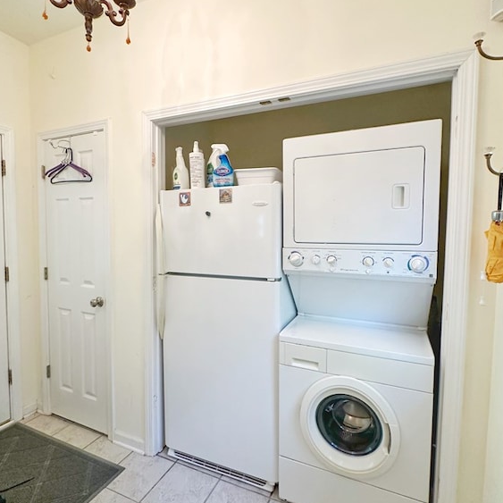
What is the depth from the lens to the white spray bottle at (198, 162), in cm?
177.5
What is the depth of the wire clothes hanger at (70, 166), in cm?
213.1
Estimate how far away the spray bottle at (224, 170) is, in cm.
168.1
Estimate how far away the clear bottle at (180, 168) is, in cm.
182.8
